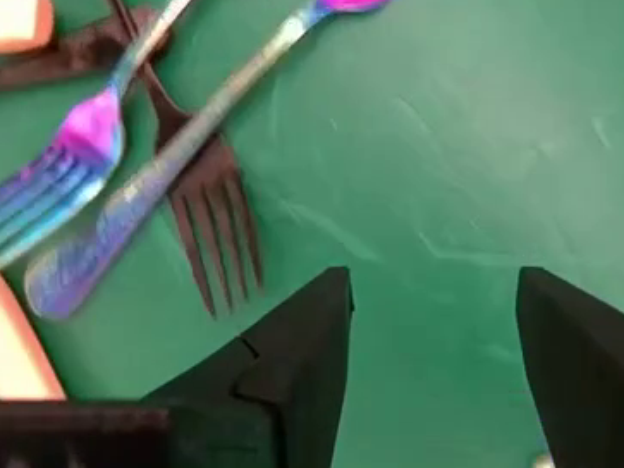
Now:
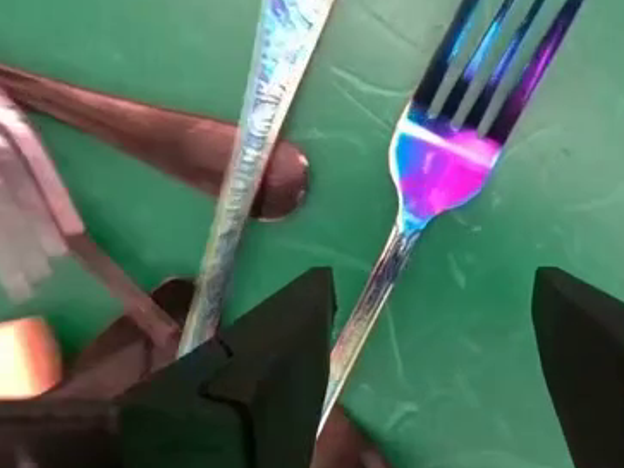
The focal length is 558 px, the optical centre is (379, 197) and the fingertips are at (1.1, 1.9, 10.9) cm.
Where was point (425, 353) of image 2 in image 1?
[295, 120]
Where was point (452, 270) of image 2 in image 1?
[335, 60]
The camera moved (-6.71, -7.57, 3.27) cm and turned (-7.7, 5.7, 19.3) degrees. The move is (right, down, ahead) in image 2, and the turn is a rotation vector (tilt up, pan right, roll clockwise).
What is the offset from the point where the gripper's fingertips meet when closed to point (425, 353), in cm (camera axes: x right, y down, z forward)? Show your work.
Match in image 1: (295, 120)
Lens distortion: small
Without the rotation = (295, 120) rotated by (7.7, -5.7, -19.3) degrees = (200, 84)
Disparity in y = 84 - 353 = -269 px
Pixels from centre = 84 - 197 = -113 px
Depth = (focal length · move down - pixels from centre · move ahead) / disparity = (558 · (-7.57) - (-113) · 3.27) / (-269) = (-4224.06 - (-369.51)) / (-269) = -3854.55 / (-269) = 14.3 cm
Right of the camera = (x - centre x) · depth / focal length = (425 - 379) · 14.3 / 558 = 1.2 cm
Down from the camera = (y - centre y) · depth / focal length = (353 - 197) · 14.3 / 558 = 4.0 cm
Offset = (right, down, depth) - fingertips = (1.2, 4.0, 14.3) - (1.1, 1.9, 10.9) = (0.1, 2.1, 3.4) cm
Is that point where the fingertips would close? no
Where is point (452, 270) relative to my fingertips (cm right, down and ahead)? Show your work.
Match in image 1: (335, 60)
Lens distortion: small
Without the rotation = (335, 60) rotated by (7.7, -5.7, -19.3) degrees = (218, 9)
Disparity in y = 9 - 270 = -261 px
Pixels from centre = 9 - 197 = -188 px
Depth = (focal length · move down - pixels from centre · move ahead) / disparity = (558 · (-7.57) - (-188) · 3.27) / (-261) = (-4224.06 - (-614.76)) / (-261) = -3609.3 / (-261) = 13.8 cm
Right of the camera = (x - centre x) · depth / focal length = (452 - 379) · 13.8 / 558 = 1.8 cm
Down from the camera = (y - centre y) · depth / focal length = (270 - 197) · 13.8 / 558 = 1.8 cm
Offset = (right, down, depth) - fingertips = (1.8, 1.8, 13.8) - (1.1, 1.9, 10.9) = (0.7, -0.1, 2.9) cm
Is that point where the fingertips would close? no
